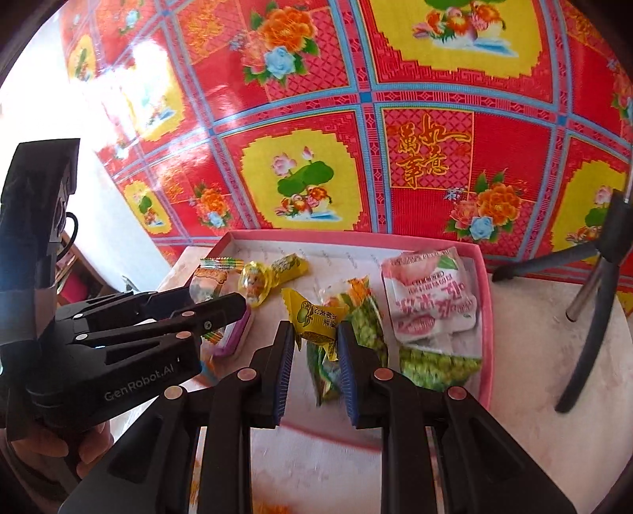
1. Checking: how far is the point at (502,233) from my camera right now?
166 millimeters
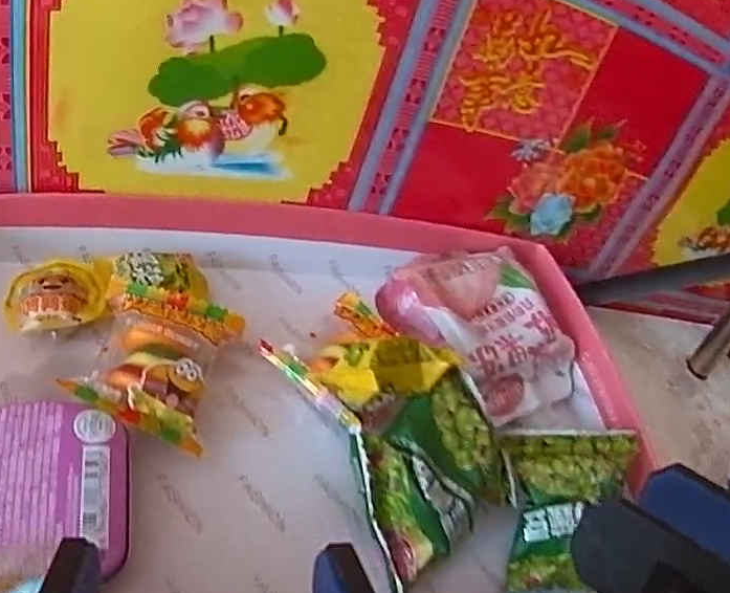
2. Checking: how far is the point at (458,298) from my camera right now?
255 millimeters
